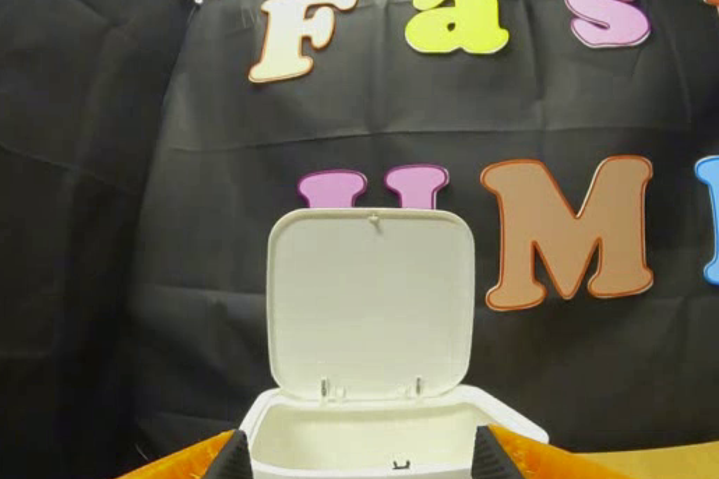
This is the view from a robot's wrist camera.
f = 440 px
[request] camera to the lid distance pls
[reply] About 39.0 centimetres.
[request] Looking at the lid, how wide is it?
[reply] Around 18.9 centimetres across.
